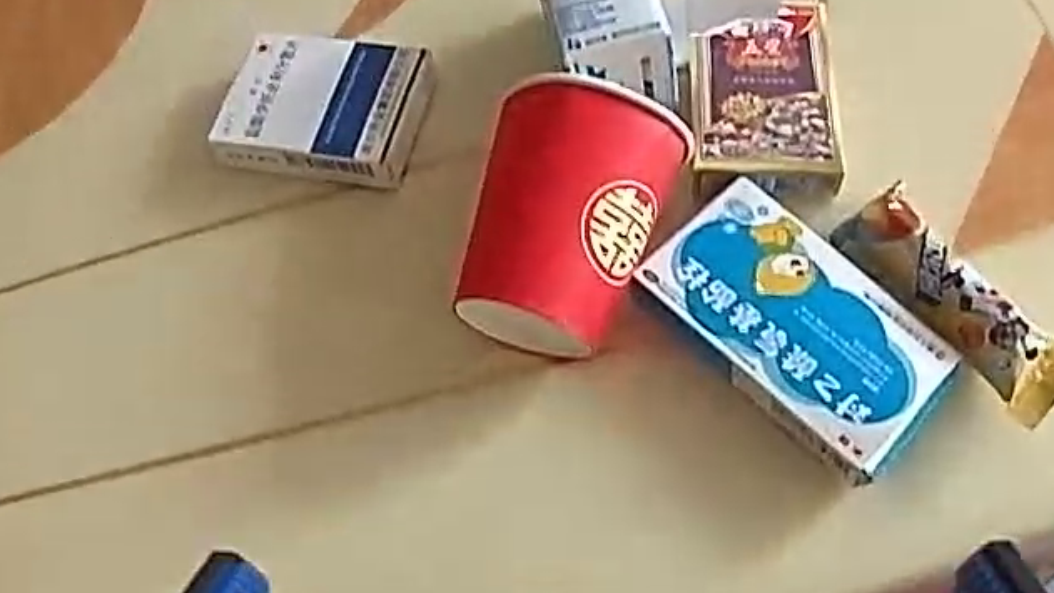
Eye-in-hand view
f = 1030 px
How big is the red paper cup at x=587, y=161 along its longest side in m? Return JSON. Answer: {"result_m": 0.097}
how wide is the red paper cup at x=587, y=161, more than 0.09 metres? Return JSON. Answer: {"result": false}
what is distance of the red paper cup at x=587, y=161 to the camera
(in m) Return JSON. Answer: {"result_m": 0.345}
